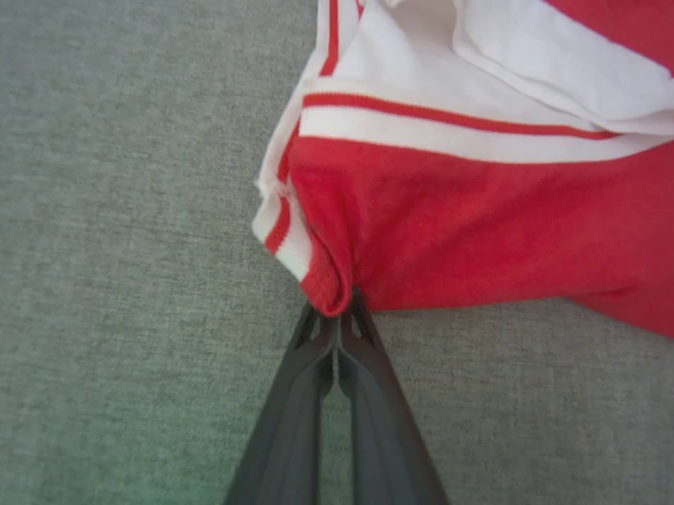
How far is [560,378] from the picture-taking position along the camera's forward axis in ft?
0.33

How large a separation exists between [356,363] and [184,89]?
0.11 metres

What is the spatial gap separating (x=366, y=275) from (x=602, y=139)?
0.316 ft

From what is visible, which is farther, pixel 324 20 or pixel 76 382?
pixel 324 20

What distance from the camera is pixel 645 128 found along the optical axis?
0.371 ft

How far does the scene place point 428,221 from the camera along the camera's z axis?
0.322 ft

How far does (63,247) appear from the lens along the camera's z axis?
9.8 cm

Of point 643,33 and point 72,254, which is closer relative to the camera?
point 72,254

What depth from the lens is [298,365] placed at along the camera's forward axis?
0.236 feet

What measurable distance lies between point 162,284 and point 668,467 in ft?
0.53

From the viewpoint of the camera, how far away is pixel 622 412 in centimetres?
10.1

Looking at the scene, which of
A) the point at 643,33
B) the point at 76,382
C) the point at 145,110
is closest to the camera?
the point at 76,382

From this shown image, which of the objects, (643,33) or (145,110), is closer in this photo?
(145,110)

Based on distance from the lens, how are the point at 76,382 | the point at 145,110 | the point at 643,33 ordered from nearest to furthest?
the point at 76,382 → the point at 145,110 → the point at 643,33

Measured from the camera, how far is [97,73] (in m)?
0.12

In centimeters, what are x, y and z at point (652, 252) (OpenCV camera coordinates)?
(10.1, 0.0, 10.5)

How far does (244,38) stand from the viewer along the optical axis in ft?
0.42

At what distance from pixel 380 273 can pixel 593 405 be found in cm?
7.7

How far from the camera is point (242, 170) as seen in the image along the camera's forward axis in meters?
0.11

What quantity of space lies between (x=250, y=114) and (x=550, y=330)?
11.9cm

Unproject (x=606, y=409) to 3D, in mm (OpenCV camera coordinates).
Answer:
(82, 48, 101)

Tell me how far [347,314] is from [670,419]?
0.11 meters

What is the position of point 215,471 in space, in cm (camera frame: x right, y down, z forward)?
(-3.1, 5.5, 8.8)
